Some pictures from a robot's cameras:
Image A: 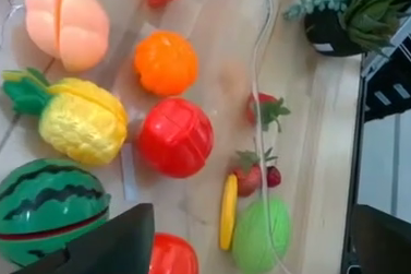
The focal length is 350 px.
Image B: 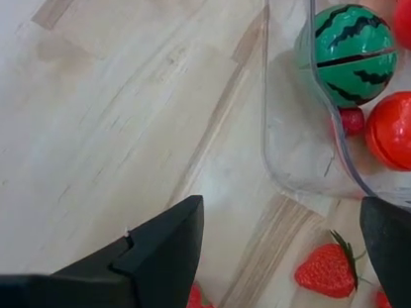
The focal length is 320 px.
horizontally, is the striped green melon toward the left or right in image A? left
